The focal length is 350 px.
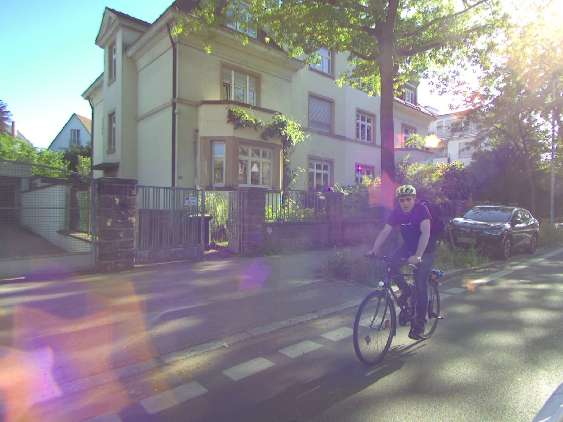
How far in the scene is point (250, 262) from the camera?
828 cm

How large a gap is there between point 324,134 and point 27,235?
1373cm

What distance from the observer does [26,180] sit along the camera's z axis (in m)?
18.4

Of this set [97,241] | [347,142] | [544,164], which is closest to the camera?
[97,241]

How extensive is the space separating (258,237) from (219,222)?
2863 millimetres

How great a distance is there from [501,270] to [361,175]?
13111 millimetres

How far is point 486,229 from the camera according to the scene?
34.0 feet

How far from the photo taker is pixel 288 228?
10180mm

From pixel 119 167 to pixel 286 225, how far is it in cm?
993

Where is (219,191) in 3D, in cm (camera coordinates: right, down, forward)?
(-236, -71, 1338)

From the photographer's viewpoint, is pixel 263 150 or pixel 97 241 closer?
pixel 97 241

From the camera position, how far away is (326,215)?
11411 millimetres

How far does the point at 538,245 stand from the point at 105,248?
45.5 feet

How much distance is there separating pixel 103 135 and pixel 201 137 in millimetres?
7662

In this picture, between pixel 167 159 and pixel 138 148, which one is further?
pixel 138 148

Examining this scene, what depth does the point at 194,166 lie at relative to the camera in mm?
13649

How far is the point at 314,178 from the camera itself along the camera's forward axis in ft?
60.1

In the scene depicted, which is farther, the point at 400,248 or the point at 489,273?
the point at 489,273

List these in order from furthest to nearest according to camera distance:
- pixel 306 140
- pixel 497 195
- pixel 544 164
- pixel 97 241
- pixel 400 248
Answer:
1. pixel 544 164
2. pixel 497 195
3. pixel 306 140
4. pixel 97 241
5. pixel 400 248

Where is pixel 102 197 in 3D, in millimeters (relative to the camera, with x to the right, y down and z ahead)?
(-3518, -258, 7006)

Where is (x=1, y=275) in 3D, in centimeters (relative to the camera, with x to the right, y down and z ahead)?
(-475, 105, 614)

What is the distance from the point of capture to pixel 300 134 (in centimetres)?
1740

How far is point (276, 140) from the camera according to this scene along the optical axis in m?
14.7
